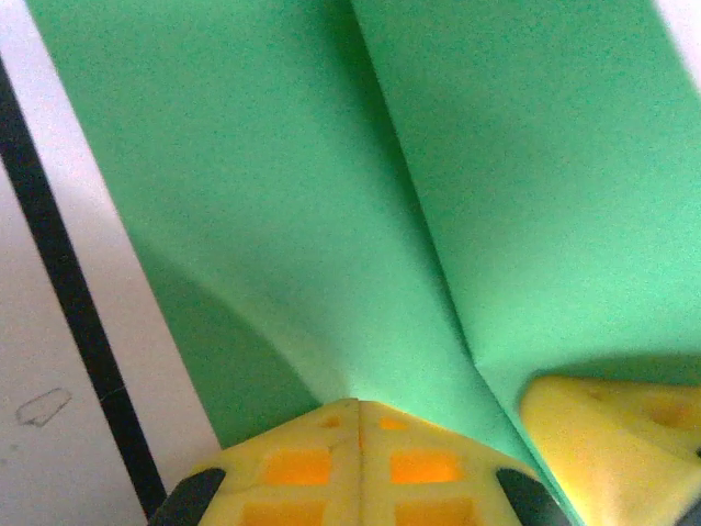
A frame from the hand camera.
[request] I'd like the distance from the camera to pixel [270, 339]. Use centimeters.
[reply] 7.8
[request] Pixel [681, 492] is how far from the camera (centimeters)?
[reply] 8.2
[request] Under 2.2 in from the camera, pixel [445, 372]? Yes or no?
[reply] No
